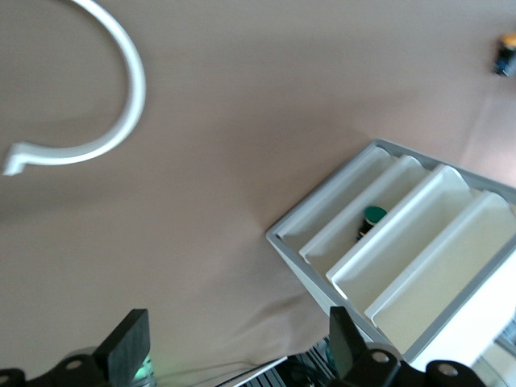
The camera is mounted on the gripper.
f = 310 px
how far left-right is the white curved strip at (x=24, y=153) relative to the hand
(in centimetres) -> Estimate: 21.9 cm left.
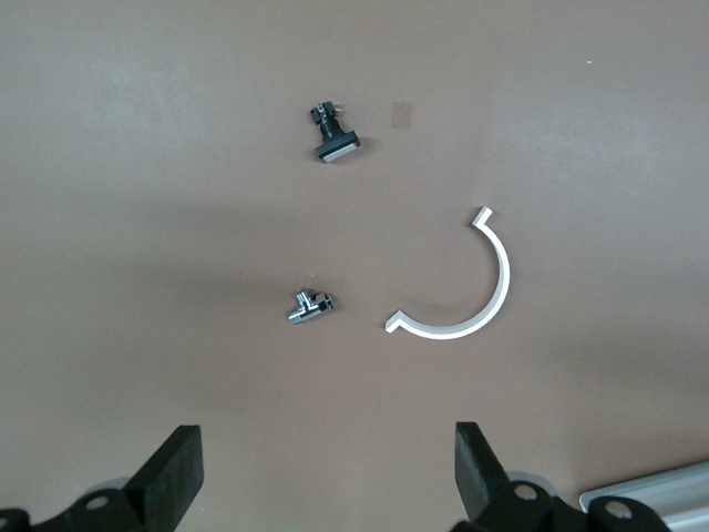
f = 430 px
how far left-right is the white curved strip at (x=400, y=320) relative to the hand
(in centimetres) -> Estimate: 6.3 cm right.
